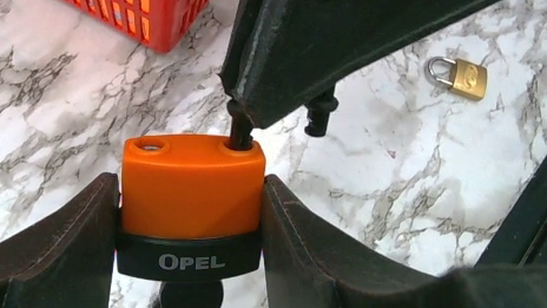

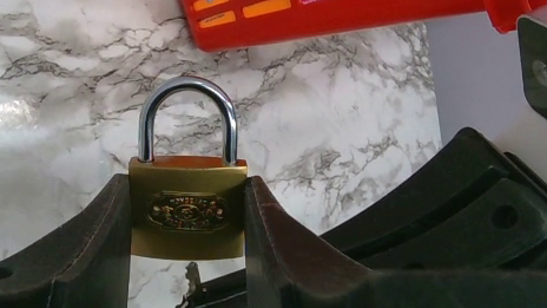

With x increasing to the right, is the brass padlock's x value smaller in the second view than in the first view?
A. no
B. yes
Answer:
B. yes
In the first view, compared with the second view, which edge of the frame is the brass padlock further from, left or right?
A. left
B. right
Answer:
A. left
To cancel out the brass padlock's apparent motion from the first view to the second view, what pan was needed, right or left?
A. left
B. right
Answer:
A. left
